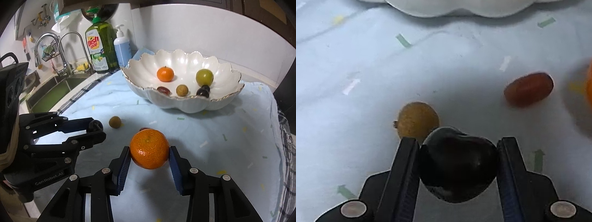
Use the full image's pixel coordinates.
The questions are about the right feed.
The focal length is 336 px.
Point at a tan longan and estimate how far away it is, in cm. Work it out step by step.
Pixel: (415, 120)
Edge pixels: (399, 136), (431, 107)
Size in the image = sqrt((431 - 399)**2 + (136 - 107)**2) = 43 px
Physical size ~ 2.3 cm
Distance from the camera = focal length * physical size / size in the image = 336 * 2.3 / 43 = 18.0 cm
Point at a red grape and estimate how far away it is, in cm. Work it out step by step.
Pixel: (527, 89)
Edge pixels: (505, 99), (553, 80)
Size in the image = sqrt((553 - 505)**2 + (99 - 80)**2) = 52 px
Physical size ~ 3.0 cm
Distance from the camera = focal length * physical size / size in the image = 336 * 3.0 / 52 = 19.4 cm
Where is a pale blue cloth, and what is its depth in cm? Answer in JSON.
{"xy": [309, 83], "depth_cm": 20.1}
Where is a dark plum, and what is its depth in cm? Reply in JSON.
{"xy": [459, 168], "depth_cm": 10.8}
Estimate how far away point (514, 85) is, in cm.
18.8
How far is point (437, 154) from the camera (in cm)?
11.1
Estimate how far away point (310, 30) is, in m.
0.235
